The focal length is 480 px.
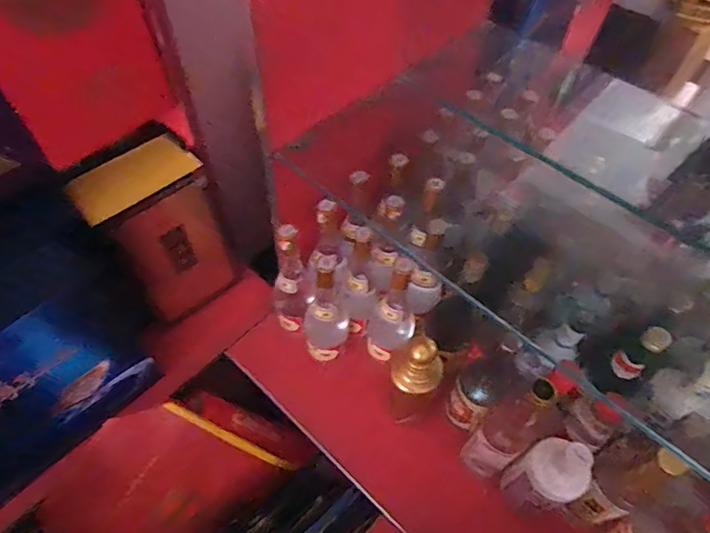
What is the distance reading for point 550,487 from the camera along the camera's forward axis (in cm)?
59.8

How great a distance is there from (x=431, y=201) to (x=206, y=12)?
41.5 cm

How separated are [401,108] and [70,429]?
28.20 inches

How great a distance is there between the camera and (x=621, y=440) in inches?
26.54

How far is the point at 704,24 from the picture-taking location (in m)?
1.28

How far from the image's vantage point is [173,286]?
82.0cm

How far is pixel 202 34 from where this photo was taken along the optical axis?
2.166ft

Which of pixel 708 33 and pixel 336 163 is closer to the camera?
pixel 336 163

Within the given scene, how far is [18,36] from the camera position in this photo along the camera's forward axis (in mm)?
395

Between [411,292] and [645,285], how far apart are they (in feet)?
1.19

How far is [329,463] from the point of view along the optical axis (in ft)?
2.74

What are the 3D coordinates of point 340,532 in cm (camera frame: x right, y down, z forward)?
(-2.5, 45.7, 82.4)

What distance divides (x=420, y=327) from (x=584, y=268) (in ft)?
0.97

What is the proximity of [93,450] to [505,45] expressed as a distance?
1.42 m

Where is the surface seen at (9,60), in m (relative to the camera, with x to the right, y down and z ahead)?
(-0.292, -0.174, 0.405)

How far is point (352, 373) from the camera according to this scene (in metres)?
0.89

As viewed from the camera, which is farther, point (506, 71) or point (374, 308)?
point (506, 71)

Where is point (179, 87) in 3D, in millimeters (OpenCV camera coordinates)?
(-246, -250, 672)

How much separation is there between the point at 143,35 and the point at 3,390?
1.532 feet

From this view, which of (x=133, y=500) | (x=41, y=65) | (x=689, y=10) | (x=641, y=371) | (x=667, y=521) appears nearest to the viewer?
(x=41, y=65)

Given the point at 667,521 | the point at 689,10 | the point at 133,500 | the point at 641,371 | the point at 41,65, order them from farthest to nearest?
the point at 689,10 → the point at 133,500 → the point at 641,371 → the point at 667,521 → the point at 41,65

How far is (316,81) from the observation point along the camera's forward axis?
24.66 inches

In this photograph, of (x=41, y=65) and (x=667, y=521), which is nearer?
(x=41, y=65)
